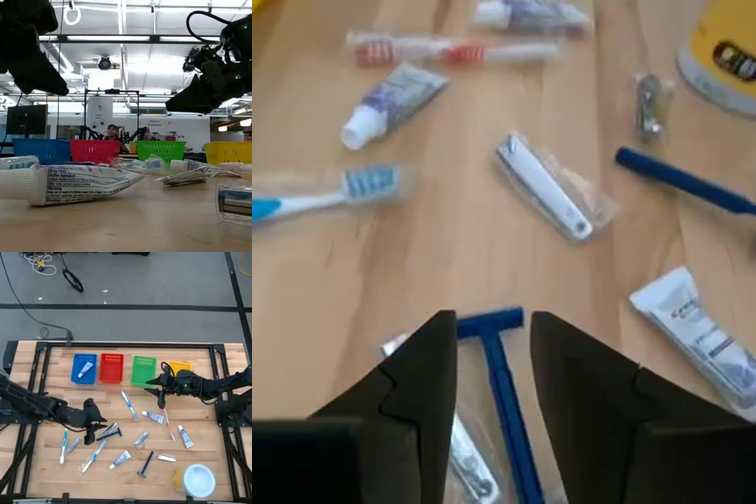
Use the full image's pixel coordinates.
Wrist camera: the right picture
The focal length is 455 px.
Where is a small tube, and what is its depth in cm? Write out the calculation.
Location: (392, 105)
Edge pixels: (374, 88), (403, 121)
Size in the image = √((403 − 374)² + (121 − 88)²) = 44 px
True size ≈ 2.7 cm
Depth = focal length × true size / size in the image = 455 × 2.7 / 44 = 27.9 cm
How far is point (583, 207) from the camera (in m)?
0.278
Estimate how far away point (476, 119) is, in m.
0.314
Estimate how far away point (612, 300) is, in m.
0.249
